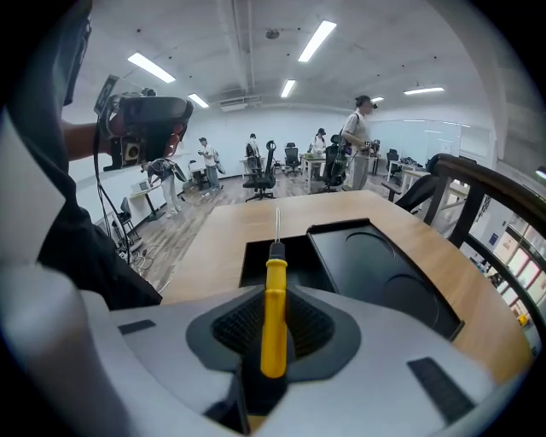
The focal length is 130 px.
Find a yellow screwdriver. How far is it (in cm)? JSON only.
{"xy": [273, 300], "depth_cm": 10.1}
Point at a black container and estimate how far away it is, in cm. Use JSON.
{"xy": [388, 277], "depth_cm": 13.0}
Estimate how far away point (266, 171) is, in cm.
220.1
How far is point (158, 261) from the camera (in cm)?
131.1
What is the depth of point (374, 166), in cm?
449.9
